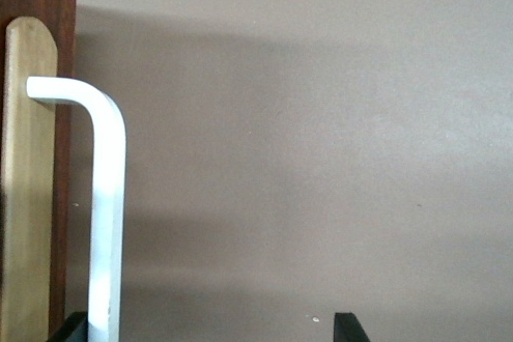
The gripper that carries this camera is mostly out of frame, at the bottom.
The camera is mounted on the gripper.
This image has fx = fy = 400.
How much should the hand move up or down, in its own frame, to line up with the handle bar at [108, 239] in cm?
=> 4.5 centimetres up.
need to line the fingers up with the handle bar at [108, 239], which way, left or right?
=> Left.
